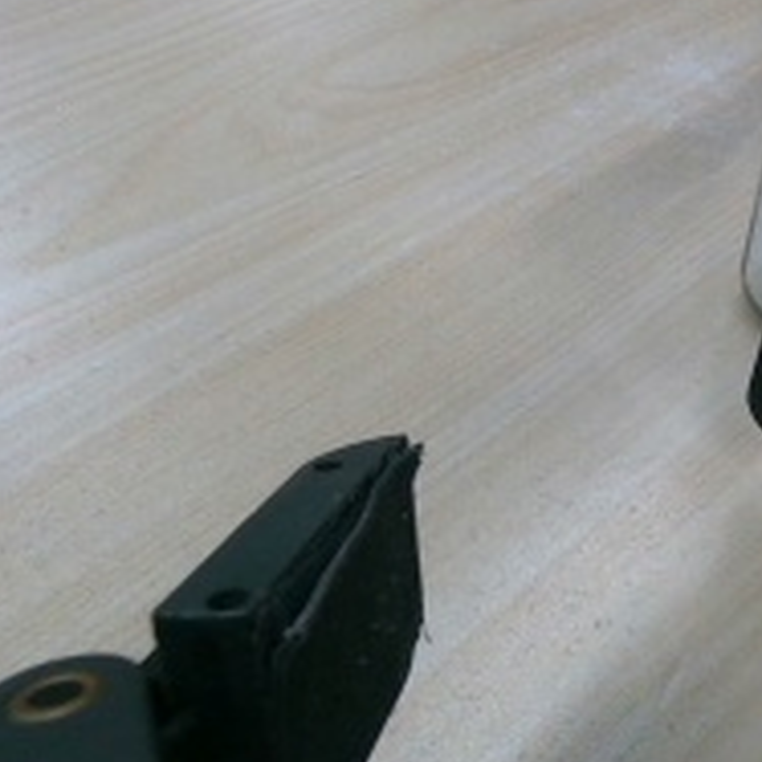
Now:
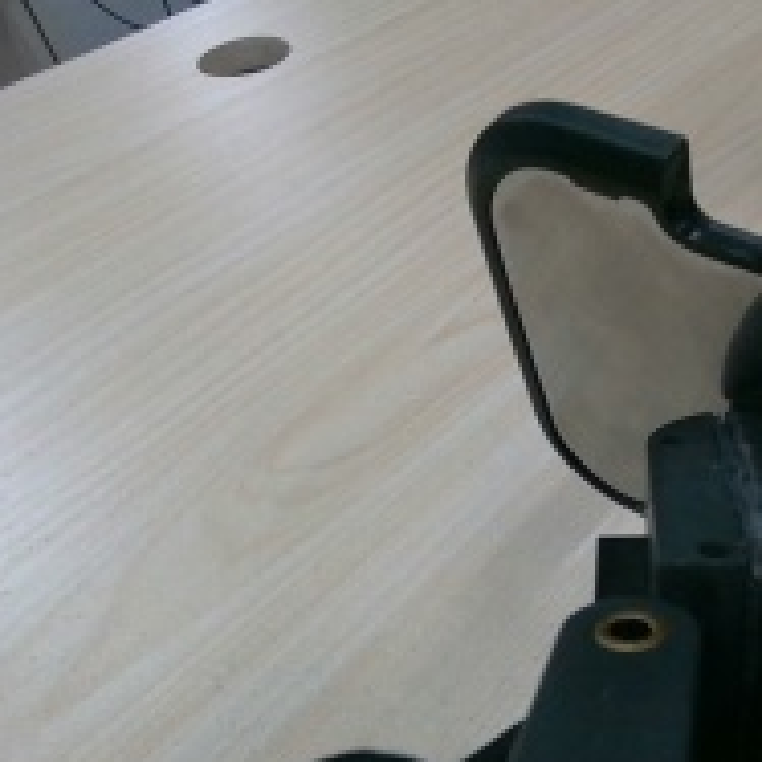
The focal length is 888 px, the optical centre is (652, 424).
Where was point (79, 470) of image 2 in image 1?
[98, 51]
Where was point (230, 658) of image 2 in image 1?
[252, 243]
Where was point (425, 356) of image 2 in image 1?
[503, 10]
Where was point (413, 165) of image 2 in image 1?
out of view
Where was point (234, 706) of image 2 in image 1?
[252, 288]
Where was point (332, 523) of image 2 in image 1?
[382, 140]
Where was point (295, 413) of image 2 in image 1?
[350, 37]
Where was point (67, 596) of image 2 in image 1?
[72, 160]
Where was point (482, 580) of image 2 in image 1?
[548, 217]
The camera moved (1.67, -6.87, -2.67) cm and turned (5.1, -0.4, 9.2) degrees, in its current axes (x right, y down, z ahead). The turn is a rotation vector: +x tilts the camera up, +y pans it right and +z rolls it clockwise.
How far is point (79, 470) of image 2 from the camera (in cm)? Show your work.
Same point in image 1: (98, 51)
Lens distortion: small
Corrected for the turn = (98, 51) rotated by (-5.1, 0.4, -9.2) degrees = (77, 230)
Parallax in y = 230 - 470 = -240 px
Pixels from centre = 230 - 424 = -194 px
Depth = (focal length × move down - pixels from centre × move ahead) / parallax = (888 × (-6.87) - (-194) × (-2.67)) / (-240) = (-6100.56 - 517.98) / (-240) = -6618.54 / (-240) = 27.6 cm
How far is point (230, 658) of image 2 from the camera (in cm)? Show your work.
Same point in image 1: (252, 243)
Lens distortion: small
Corrected for the turn = (252, 243) rotated by (-5.1, 0.4, -9.2) degrees = (247, 389)
Parallax in y = 389 - 658 = -269 px
Pixels from centre = 389 - 424 = -35 px
Depth = (focal length × move down - pixels from centre × move ahead) / parallax = (888 × (-6.87) - (-35) × (-2.67)) / (-269) = (-6100.56 - 93.45) / (-269) = -6194.01 / (-269) = 23.0 cm
